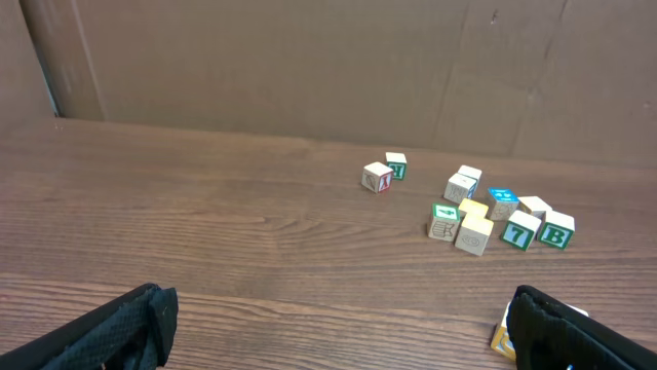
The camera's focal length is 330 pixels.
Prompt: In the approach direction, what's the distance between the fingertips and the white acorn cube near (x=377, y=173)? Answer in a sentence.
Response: In the gripper's forward direction, the gap from the tips to the white acorn cube near (x=377, y=173) measures 35.0 cm.

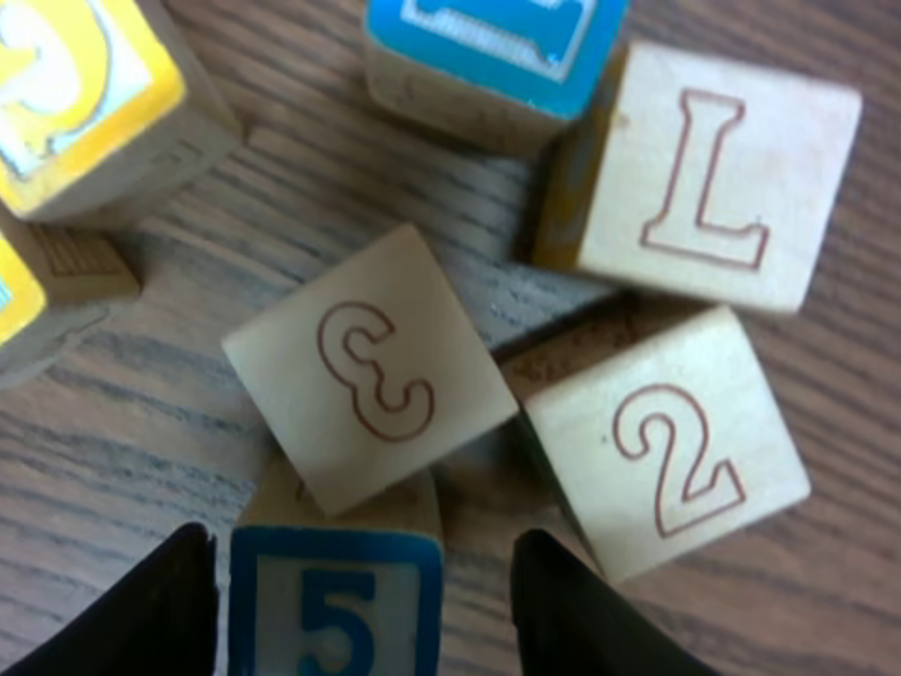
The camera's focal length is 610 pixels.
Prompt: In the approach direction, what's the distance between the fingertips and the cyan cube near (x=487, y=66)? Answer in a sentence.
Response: In the gripper's forward direction, the gap from the tips to the cyan cube near (x=487, y=66) measures 1.1 cm.

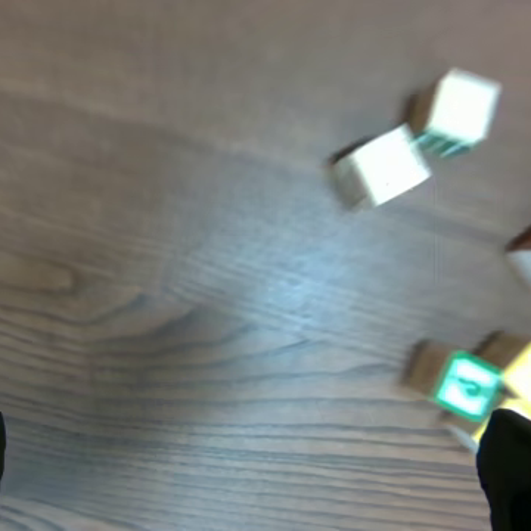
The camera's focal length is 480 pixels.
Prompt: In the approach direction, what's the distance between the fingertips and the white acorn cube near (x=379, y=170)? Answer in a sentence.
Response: In the gripper's forward direction, the gap from the tips to the white acorn cube near (x=379, y=170) measures 17.2 cm.

